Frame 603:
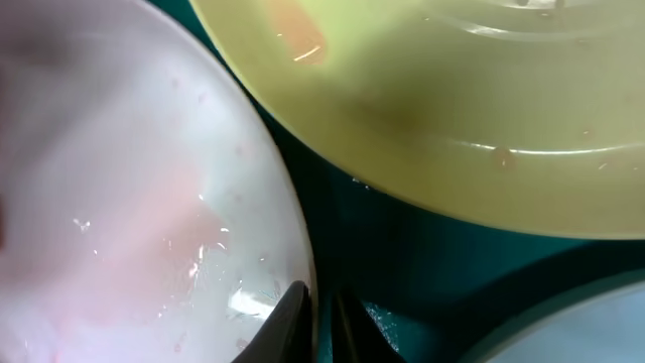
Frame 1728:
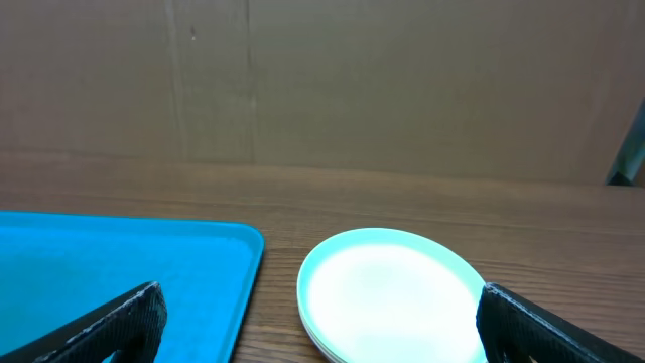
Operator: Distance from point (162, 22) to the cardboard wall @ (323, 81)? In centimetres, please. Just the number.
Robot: 29.5
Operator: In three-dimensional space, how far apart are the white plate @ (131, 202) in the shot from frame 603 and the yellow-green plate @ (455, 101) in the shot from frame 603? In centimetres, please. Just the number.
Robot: 11.5
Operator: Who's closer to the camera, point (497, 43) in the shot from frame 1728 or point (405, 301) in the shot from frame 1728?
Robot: point (405, 301) in the shot from frame 1728
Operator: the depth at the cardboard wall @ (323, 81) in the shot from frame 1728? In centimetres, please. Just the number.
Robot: 57.2
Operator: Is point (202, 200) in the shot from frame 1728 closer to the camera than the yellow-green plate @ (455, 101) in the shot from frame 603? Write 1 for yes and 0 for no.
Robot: 0
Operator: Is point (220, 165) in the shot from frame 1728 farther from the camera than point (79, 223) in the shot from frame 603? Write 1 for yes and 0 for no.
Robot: 1
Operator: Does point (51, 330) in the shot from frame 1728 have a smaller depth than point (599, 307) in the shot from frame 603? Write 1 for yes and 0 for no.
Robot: 0
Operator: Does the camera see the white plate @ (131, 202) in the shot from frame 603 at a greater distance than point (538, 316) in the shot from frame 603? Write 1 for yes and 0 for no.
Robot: 1
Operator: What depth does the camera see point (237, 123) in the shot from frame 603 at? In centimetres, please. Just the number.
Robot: 10.3
